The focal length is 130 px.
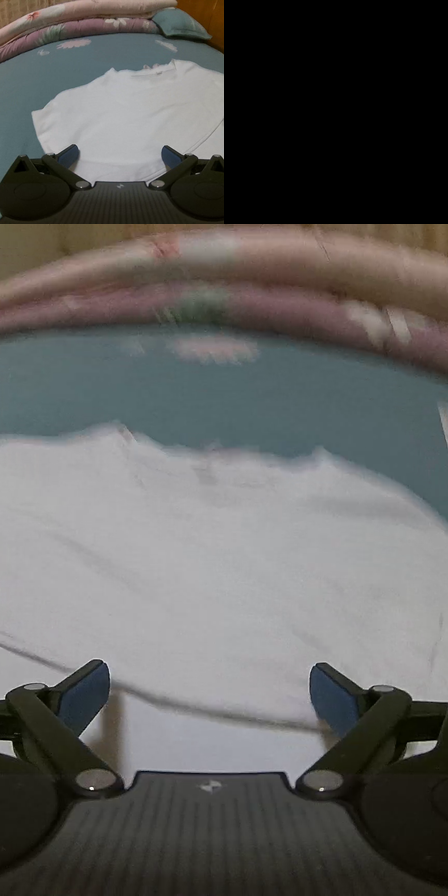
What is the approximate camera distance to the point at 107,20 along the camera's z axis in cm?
57.8

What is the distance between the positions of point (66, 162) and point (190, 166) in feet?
0.352

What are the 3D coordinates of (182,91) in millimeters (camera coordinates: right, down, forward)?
(138, -42, 226)

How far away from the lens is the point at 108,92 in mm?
220

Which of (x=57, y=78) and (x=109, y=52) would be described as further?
(x=109, y=52)

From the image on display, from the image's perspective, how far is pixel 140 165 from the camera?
13.0 centimetres

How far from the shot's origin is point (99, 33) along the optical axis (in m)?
0.596

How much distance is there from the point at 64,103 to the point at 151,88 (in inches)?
6.23

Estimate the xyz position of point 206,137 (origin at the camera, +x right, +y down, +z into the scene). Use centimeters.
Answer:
(13.9, 3.6, 15.0)

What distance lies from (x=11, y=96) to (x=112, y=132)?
0.255 metres

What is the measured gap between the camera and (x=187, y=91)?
226mm

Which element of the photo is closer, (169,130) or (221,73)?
(169,130)

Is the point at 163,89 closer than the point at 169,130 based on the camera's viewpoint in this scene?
No

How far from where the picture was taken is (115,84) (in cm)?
23.8

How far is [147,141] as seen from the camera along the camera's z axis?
151mm

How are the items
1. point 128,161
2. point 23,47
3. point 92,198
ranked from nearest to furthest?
point 92,198, point 128,161, point 23,47

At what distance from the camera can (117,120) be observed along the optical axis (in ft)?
0.573

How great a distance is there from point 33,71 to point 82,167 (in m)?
0.323

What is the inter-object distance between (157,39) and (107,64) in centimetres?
42.3

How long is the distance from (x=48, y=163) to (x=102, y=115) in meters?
0.111

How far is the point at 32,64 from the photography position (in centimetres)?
35.4

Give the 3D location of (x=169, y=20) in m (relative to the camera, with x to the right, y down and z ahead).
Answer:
(0.329, -0.554, 0.567)

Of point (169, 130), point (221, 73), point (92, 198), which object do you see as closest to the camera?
point (92, 198)
